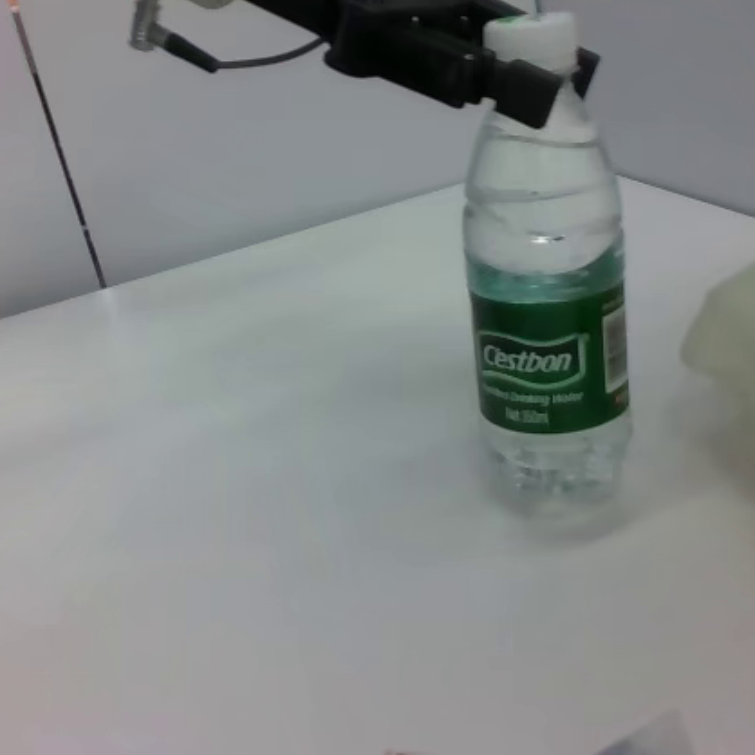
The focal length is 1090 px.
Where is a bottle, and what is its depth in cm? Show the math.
Pixel: (544, 199)
Edges: (472, 304), (623, 294)
Size in pixels = √((623 − 472)² + (304 − 294)²) = 151 px
True size ≈ 5.9 cm
Distance = focal length × true size / size in pixels = 1090 × 5.9 / 151 = 42.6 cm
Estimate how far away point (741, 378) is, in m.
0.458
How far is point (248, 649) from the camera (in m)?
0.408
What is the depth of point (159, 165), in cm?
84.0
